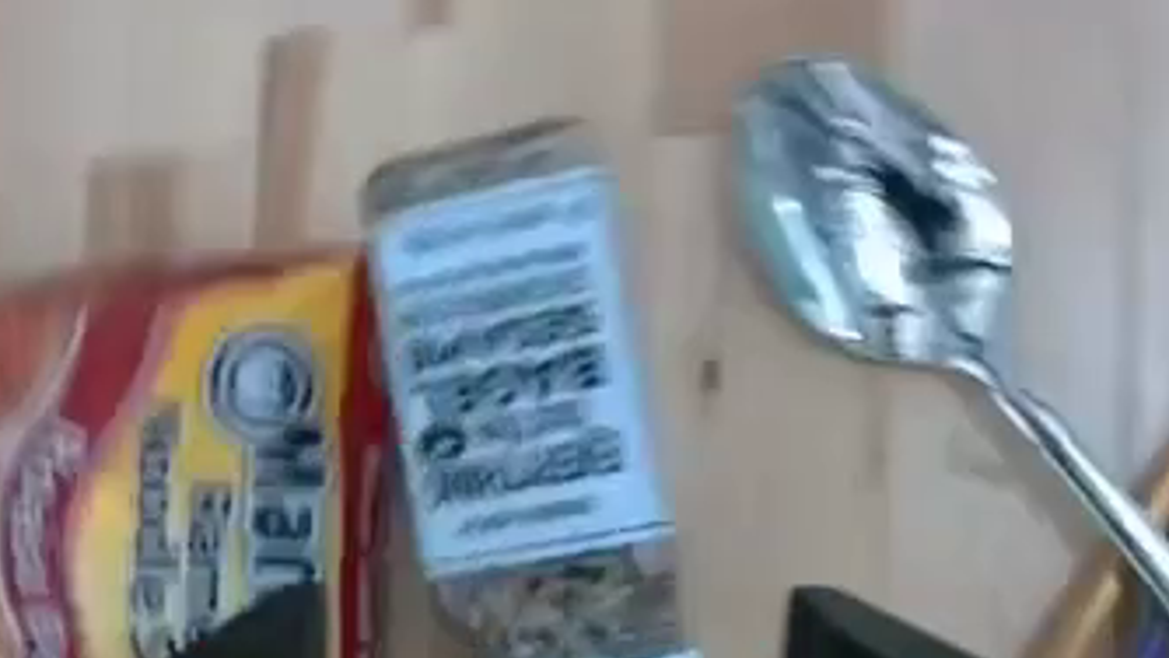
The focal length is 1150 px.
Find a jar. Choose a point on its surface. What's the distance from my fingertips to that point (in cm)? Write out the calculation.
Where the fingertips would meet: pixel (567, 633), depth ≈ 10.9 cm
Jar: pixel (523, 467), depth ≈ 19.2 cm
Forward = object depth − fingertip depth = 19.2 − 10.9 = 8.3 cm
Right of the fingertips ≈ 0.1 cm
Down from the fingertips ≈ -1.4 cm
Total distance = √(forward² + right² + down²) = √(8.3² + 0.1² + (-1.4)²) = 8.4 cm
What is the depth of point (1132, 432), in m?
0.21
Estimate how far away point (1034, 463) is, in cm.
21.4
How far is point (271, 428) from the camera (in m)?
0.21
